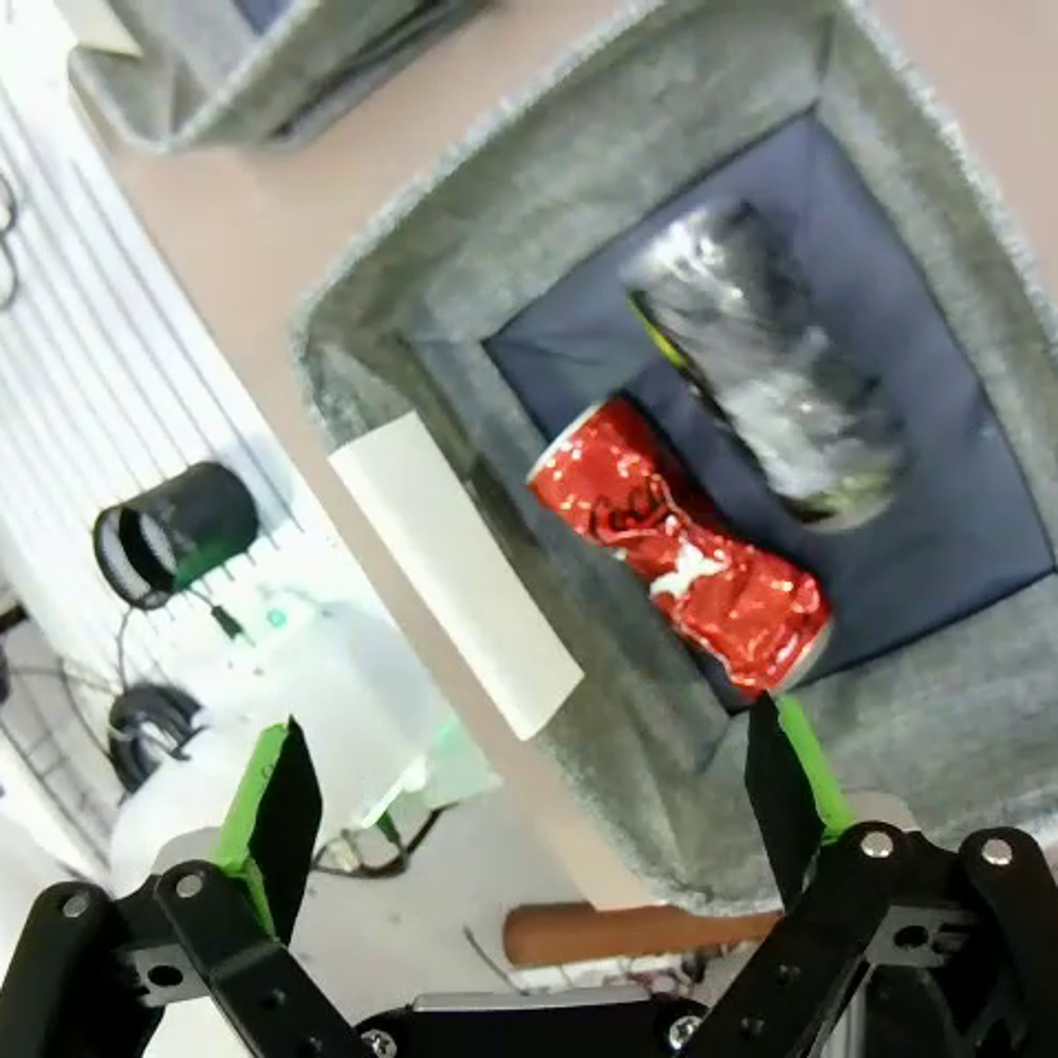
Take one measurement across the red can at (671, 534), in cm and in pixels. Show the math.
True size ≈ 12.9 cm
Edge pixels: (565, 433), (809, 665)
Apparent size = √((809 − 565)² + (665 − 433)²) = 337 px
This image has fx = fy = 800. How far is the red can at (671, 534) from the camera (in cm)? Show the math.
Depth = focal length × true size ÷ apparent size = 800 × 12.9 ÷ 337 = 30.6 cm
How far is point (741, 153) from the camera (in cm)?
25.6
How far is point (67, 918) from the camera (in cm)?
8.3
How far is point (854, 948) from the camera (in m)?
0.073
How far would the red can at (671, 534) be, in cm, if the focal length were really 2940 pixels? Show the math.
Depth = focal length × true size ÷ apparent size = 2940 × 12.9 ÷ 337 = 112.5 cm
